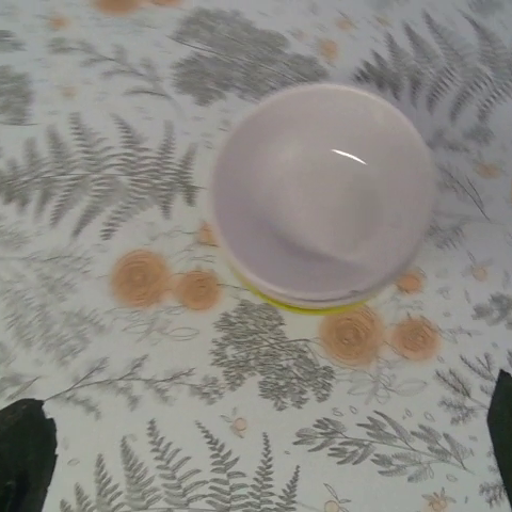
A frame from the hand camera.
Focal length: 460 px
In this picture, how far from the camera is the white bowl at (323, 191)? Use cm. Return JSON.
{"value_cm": 26.4}

